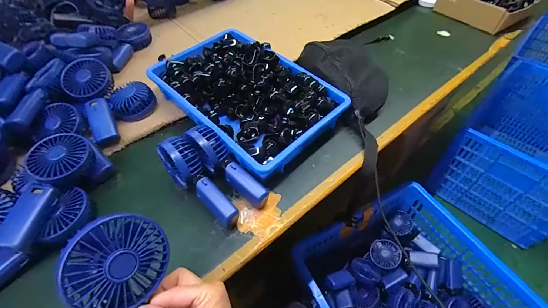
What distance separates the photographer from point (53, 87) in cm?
51.4

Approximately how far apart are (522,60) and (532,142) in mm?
408

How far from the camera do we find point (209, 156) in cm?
42.9

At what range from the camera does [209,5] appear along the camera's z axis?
88.9 cm

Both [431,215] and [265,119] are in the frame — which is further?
[431,215]

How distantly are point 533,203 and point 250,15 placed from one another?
1170mm

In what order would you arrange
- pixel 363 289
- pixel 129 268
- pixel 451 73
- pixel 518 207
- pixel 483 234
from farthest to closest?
pixel 483 234 → pixel 518 207 → pixel 363 289 → pixel 451 73 → pixel 129 268

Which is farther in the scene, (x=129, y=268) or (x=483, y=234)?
(x=483, y=234)

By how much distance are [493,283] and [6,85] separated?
1.211 metres

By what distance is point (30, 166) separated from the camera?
1.337ft

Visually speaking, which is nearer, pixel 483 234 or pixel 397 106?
pixel 397 106

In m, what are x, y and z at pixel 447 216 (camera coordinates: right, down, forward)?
(0.504, 0.181, 0.768)

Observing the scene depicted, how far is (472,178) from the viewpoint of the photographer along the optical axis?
105.6 cm

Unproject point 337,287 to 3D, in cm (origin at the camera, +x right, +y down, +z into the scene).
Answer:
(17.0, 35.6, 70.6)

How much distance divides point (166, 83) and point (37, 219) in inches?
12.13

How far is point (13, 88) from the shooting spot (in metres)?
0.525

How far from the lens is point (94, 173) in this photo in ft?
1.502

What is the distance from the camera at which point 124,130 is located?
52.5cm

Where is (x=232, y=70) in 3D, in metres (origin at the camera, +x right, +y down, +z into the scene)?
(-0.085, -0.172, 0.543)

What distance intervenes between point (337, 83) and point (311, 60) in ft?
0.353

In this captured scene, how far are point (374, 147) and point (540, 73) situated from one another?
128.4 centimetres

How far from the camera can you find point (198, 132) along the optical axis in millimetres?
439

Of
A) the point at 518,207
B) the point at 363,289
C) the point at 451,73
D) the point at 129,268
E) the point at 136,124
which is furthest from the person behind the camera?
the point at 518,207
